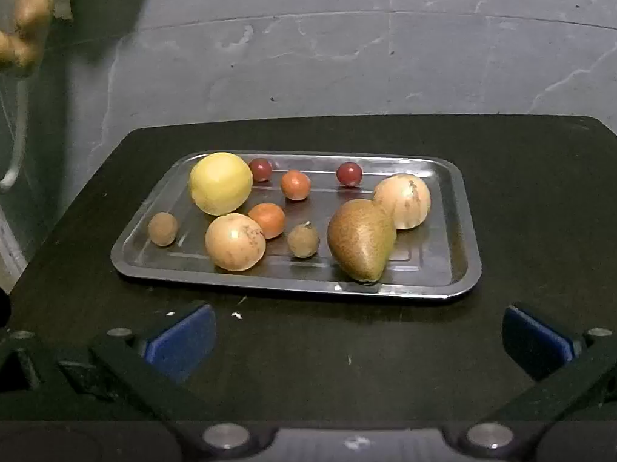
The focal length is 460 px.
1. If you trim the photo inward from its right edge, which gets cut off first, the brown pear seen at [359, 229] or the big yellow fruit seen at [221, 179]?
the brown pear
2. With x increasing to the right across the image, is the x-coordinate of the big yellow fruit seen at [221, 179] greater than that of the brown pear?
no
